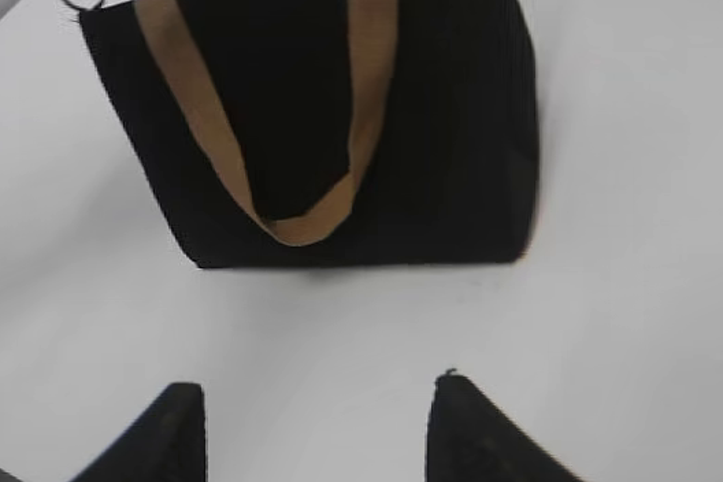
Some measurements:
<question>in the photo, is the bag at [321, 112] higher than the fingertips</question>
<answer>Yes.</answer>
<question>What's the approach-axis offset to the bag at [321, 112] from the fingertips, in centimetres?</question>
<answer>29.5 cm more.</answer>
